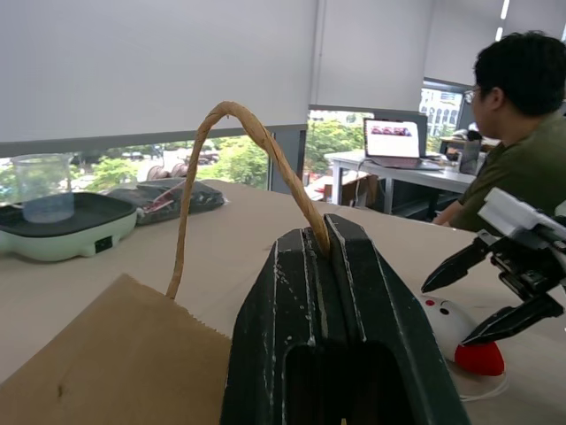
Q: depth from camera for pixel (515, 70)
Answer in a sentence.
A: The z-distance from the camera to pixel (515, 70) is 33.2 in.
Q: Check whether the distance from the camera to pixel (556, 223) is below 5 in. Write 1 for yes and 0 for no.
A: 0
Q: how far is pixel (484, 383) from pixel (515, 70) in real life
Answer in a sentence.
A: Pixel (484, 383) lies at a distance from pixel (515, 70) of about 33.2 in.
